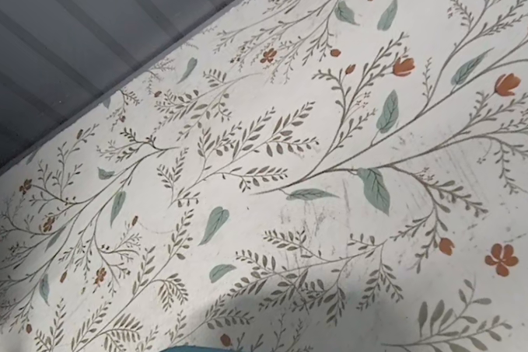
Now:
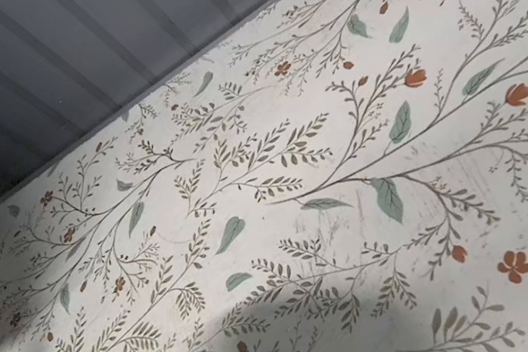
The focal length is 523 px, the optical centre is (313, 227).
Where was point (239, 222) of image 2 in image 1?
[223, 212]
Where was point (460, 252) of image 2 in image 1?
[447, 245]
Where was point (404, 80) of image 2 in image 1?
[392, 69]
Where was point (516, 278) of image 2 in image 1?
[504, 271]
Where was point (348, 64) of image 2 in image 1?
[335, 51]
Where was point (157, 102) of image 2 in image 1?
[140, 88]
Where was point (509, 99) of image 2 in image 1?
[498, 89]
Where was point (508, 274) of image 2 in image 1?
[495, 267]
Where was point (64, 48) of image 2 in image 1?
[44, 32]
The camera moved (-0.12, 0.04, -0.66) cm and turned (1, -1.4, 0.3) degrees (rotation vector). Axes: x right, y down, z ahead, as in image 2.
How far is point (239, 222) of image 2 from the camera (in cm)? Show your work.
Same point in image 1: (223, 212)
Lens distortion: small
With the camera's turn undone = (223, 212) rotated by (-1, 1.4, -0.3) degrees = (236, 222)
Parallax in x = 236 - 239 = -3 px, too small to triangulate
Depth by eye ≈ 40.4 cm
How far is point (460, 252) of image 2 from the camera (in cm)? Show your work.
Same point in image 1: (447, 245)
Lens distortion: small
With the camera's turn undone = (447, 245) rotated by (-1, 1.4, -0.3) degrees = (461, 254)
Parallax in y = 254 - 252 = 2 px, too small to triangulate
Depth by eye ≈ 30.3 cm
